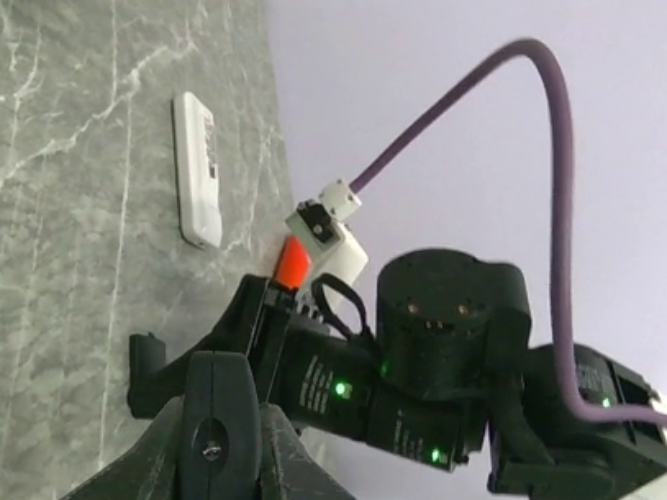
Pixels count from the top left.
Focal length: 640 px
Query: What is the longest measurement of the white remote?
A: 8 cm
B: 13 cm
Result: B
